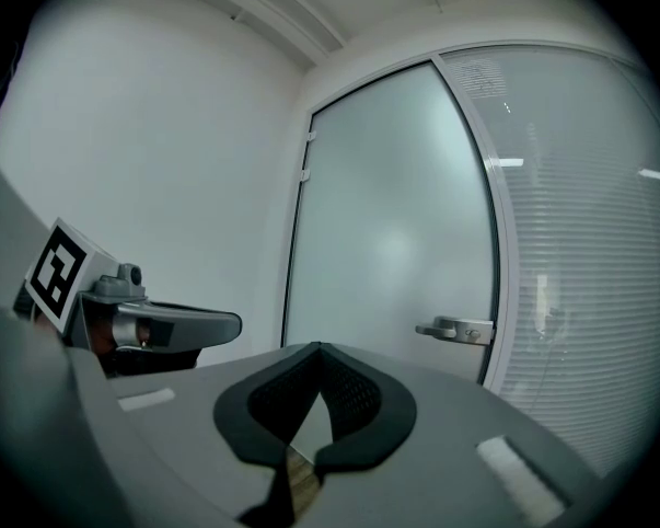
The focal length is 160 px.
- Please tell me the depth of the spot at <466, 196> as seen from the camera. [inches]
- 16.2 inches
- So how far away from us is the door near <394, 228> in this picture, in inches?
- 22.0 inches
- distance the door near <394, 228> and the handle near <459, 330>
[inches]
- 15.1 inches
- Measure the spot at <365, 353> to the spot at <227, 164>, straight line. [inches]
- 42.3 inches
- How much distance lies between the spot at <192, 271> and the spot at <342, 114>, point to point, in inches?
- 46.4 inches
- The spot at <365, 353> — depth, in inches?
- 21.2 inches
